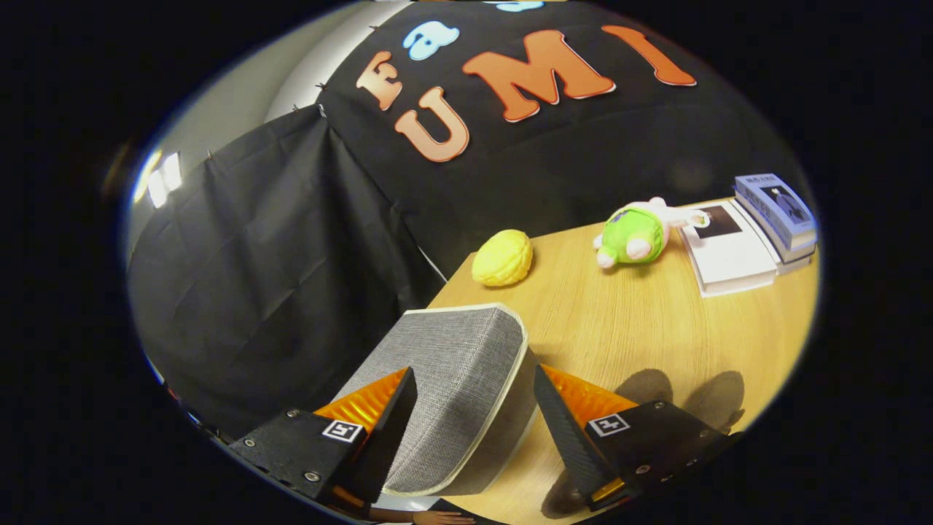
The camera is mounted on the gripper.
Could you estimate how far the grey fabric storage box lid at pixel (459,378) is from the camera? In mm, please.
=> 194 millimetres, roughly.
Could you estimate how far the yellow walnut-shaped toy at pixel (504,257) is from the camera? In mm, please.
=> 564 millimetres, roughly.
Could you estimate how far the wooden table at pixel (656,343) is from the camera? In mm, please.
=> 250 millimetres, roughly.
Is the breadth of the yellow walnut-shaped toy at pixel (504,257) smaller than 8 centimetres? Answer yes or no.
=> no
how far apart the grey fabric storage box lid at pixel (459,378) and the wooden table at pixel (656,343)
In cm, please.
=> Estimated: 28 centimetres.
